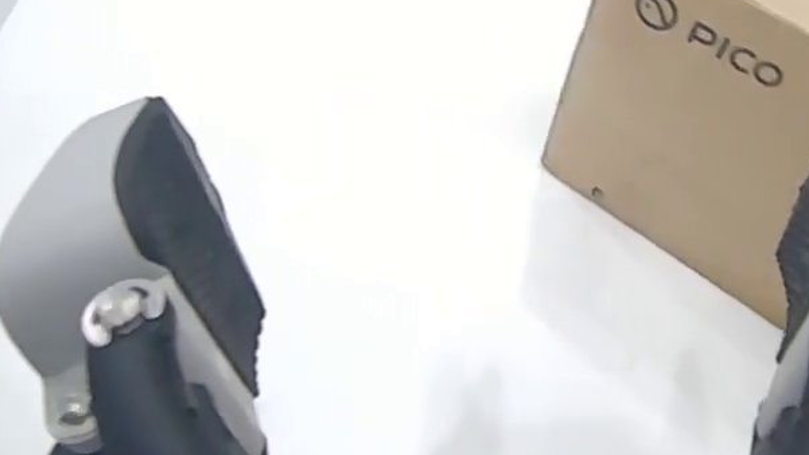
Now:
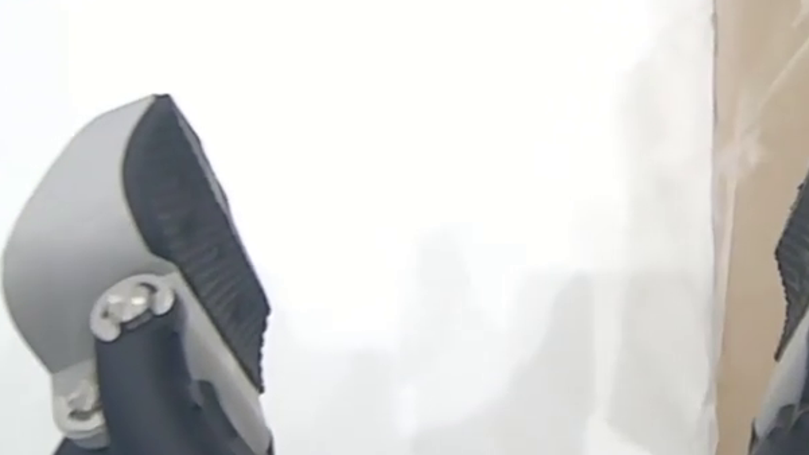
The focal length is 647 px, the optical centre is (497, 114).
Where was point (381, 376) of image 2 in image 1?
[403, 145]
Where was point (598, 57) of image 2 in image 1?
[563, 9]
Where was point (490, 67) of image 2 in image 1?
[494, 4]
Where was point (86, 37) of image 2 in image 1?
out of view
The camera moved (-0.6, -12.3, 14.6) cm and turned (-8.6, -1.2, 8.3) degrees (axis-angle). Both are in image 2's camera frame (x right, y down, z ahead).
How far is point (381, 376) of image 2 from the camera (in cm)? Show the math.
In image 1: (403, 145)
Lens distortion: small
Without the rotation = (403, 145) rotated by (8.6, 1.2, -8.3) degrees = (415, 60)
Shift in y = 60 - 376 = -316 px
Pixels from centre = 60 - 114 = -54 px
Depth = (focal length * move down - pixels from centre * move ahead) / shift = (647 * (-12.3) - (-54) * 14.6) / (-316) = (-7958.1 - (-788.4)) / (-316) = -7169.7 / (-316) = 22.7 cm
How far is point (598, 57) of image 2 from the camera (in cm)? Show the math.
In image 1: (563, 9)
Lens distortion: small
Without the rotation = (563, 9) rotated by (8.6, 1.2, -8.3) degrees = (556, -104)
Shift in y = -104 - 57 = -161 px
Pixels from centre = -104 - 114 = -218 px
Depth = (focal length * move down - pixels from centre * move ahead) / shift = (647 * (-12.3) - (-218) * 14.6) / (-161) = (-7958.1 - (-3182.8)) / (-161) = -4775.3 / (-161) = 29.7 cm
